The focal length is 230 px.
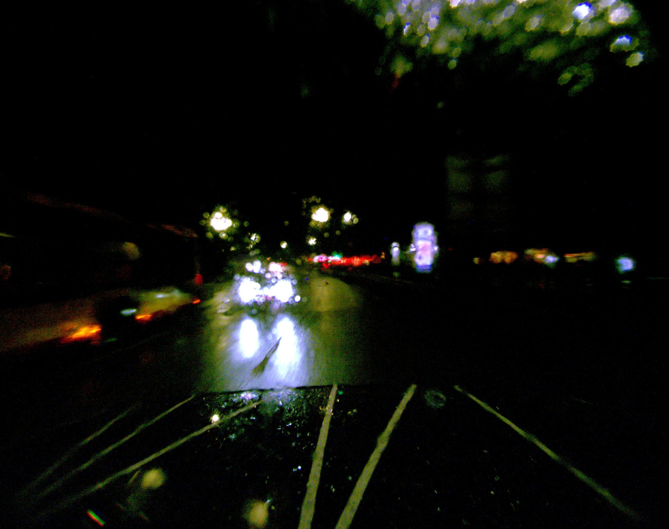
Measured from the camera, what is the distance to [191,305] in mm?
7908

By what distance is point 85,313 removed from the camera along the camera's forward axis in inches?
179

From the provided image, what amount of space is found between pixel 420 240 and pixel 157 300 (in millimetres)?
14947

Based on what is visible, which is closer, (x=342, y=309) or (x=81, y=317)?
(x=81, y=317)

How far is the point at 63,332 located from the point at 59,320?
0.24m

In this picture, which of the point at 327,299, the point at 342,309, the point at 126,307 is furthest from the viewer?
the point at 327,299

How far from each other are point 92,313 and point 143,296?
1.29m

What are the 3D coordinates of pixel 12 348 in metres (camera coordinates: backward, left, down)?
(-3.50, 4.81, 1.20)

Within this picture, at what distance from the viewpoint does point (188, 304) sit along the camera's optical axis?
7.76 metres

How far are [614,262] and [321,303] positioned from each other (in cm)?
3068

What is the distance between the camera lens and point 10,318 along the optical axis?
347 centimetres

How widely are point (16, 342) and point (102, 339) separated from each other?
140cm

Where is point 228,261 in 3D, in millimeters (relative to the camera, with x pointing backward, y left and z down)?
(-71425, 32558, -1607)

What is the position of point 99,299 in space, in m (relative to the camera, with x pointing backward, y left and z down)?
(-4.80, 4.83, 0.65)

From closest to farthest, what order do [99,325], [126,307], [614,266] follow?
1. [99,325]
2. [126,307]
3. [614,266]

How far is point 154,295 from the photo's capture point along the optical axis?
20.7 ft

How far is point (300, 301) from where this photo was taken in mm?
11791

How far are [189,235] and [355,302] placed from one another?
22.6ft

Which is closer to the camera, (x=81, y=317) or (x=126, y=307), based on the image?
(x=81, y=317)

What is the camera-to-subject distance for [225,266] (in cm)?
7118

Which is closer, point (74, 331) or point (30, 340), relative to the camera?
point (30, 340)

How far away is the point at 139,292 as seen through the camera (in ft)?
19.0

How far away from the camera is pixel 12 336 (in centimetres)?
350
